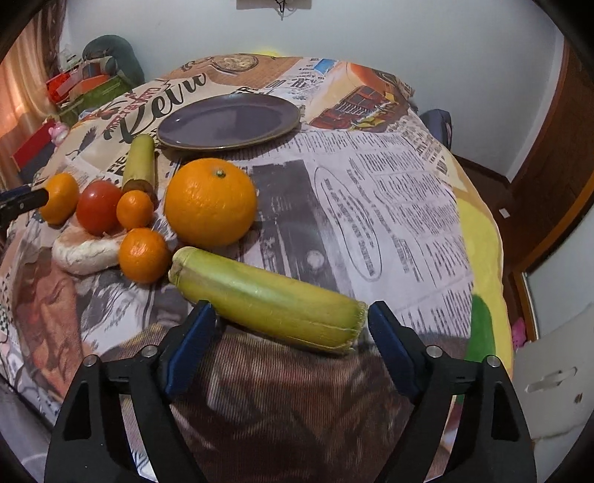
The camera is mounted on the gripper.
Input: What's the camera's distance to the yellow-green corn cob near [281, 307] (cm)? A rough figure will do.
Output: approx. 11 cm
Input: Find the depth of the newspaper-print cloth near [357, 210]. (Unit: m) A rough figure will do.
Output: approx. 0.19 m
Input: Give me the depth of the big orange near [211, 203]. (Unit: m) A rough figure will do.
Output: approx. 0.13 m
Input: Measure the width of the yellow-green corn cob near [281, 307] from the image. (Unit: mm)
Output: approx. 32 mm
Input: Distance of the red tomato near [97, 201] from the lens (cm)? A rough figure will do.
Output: approx. 14 cm
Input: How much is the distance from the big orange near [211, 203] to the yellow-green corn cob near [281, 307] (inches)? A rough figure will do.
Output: approx. 3 in
